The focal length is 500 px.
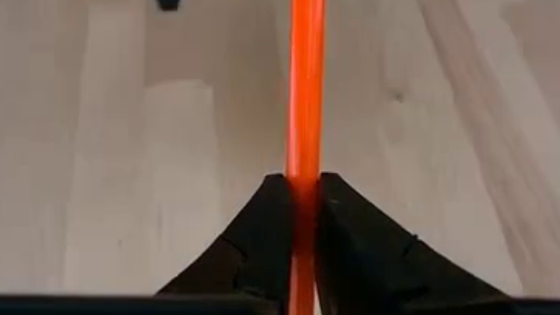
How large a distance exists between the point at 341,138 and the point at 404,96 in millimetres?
46

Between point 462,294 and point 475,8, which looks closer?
point 462,294

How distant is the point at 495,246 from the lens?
25.3 centimetres

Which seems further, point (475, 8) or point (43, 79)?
point (43, 79)

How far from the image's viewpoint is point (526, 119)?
0.278m

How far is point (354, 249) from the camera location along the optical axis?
0.243ft

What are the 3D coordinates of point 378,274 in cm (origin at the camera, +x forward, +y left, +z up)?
(6.7, -1.3, -1.5)

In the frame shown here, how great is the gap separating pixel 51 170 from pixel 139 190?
2.61 inches

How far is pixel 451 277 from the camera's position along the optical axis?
0.067m

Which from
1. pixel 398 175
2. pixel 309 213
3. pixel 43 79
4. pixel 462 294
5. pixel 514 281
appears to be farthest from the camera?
pixel 43 79

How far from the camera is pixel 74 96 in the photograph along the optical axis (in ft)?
1.112

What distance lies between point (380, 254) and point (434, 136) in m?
0.224

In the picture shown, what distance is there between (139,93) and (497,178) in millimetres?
224

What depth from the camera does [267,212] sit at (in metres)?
0.087

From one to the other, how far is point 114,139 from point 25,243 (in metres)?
0.081

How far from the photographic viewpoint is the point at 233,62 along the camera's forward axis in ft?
1.078

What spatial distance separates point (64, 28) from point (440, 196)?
296mm

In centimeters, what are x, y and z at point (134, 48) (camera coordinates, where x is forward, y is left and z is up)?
(34.9, 10.4, 7.8)

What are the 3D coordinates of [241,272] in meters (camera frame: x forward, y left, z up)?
(0.066, 0.005, -0.015)

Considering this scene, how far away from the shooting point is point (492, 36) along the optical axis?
30.5cm

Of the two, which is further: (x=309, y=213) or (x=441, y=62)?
(x=441, y=62)

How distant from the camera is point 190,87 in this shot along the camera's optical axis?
325 mm

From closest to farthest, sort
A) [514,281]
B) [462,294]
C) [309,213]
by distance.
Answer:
[462,294] → [309,213] → [514,281]
